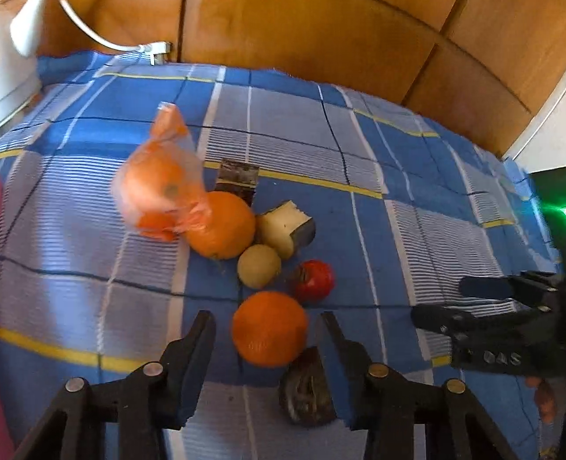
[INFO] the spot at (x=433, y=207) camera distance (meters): 0.27
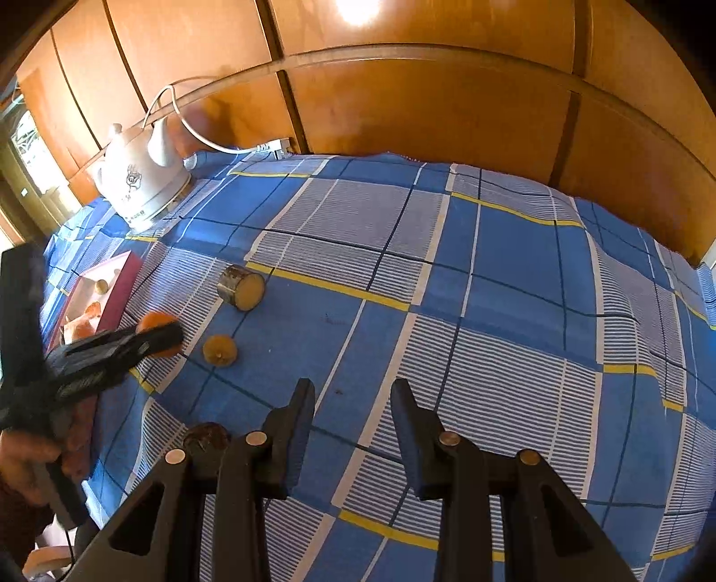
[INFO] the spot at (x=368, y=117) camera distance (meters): 0.31
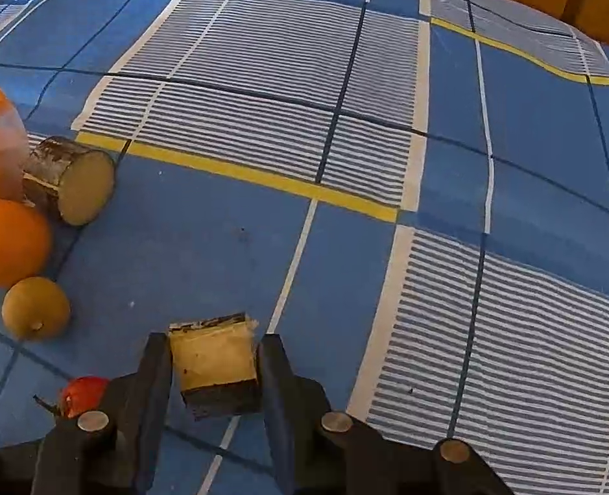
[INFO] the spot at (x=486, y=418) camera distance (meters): 0.13
